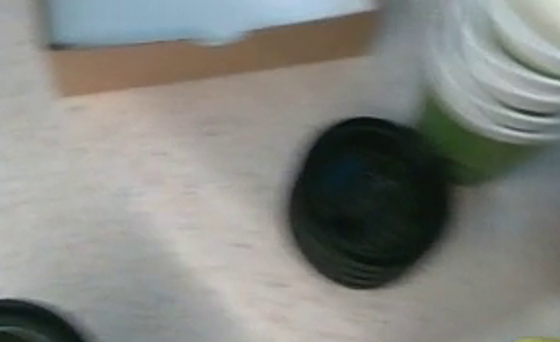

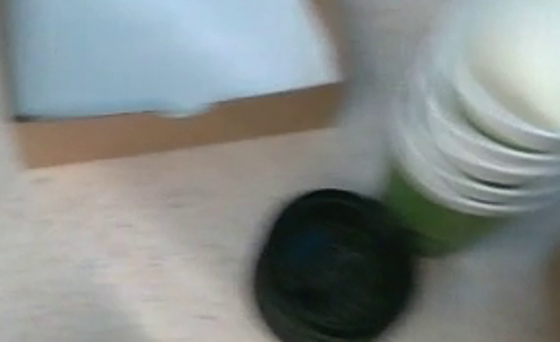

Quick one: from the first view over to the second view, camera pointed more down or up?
Up.

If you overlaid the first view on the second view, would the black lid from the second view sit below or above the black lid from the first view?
Below.

